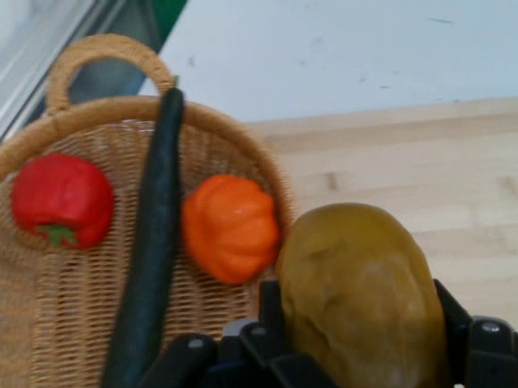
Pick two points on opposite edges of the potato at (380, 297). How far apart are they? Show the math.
Real size ≈ 4.5 cm
Opposite edges: (282, 306), (436, 292)
Size in pixels = √((436 − 282)² + (306 − 292)²) = 155 px
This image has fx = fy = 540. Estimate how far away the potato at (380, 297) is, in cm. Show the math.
Distance from the camera = focal length × real size / size in pixels = 540 × 4.5 / 155 = 15.7 cm
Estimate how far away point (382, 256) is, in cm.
15.6
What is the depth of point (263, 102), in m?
0.555
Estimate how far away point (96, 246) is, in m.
0.452
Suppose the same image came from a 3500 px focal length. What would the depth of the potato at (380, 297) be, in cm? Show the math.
Distance from the camera = focal length × real size / size in pixels = 3500 × 4.5 / 155 = 101.6 cm
